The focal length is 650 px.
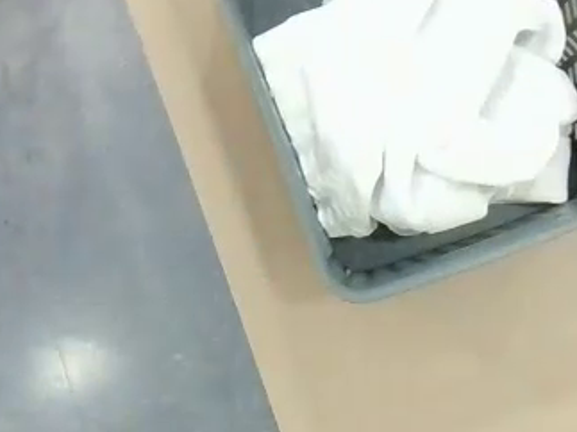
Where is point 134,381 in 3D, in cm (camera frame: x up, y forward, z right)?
(-36.3, 136.2, -33.6)

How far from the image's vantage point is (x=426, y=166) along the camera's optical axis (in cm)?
36.2

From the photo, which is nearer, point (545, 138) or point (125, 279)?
point (545, 138)

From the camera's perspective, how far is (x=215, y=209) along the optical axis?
18.92 inches

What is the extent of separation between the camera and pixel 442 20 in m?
0.356

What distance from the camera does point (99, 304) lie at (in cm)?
137.9

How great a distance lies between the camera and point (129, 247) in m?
1.380

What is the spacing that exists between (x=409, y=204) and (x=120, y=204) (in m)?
1.102

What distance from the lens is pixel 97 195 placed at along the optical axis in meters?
1.393

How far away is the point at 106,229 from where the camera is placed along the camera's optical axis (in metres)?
1.388

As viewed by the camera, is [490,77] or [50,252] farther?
[50,252]

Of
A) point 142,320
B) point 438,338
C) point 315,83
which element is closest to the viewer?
point 315,83

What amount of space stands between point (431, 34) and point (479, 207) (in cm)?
10.7

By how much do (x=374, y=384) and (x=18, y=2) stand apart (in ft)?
4.537

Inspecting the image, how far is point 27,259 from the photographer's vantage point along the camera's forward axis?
4.593 feet

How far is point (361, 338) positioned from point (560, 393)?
16.3cm

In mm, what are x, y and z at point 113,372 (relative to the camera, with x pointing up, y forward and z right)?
(-345, 1367, -387)

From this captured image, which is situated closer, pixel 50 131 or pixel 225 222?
pixel 225 222

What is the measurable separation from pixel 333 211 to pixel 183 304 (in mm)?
995

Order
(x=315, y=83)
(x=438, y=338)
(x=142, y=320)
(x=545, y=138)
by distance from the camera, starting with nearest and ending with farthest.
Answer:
(x=545, y=138)
(x=315, y=83)
(x=438, y=338)
(x=142, y=320)

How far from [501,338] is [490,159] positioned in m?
0.164

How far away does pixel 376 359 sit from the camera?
18.34 inches

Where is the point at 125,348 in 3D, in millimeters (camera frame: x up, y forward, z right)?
(-291, 1368, -356)
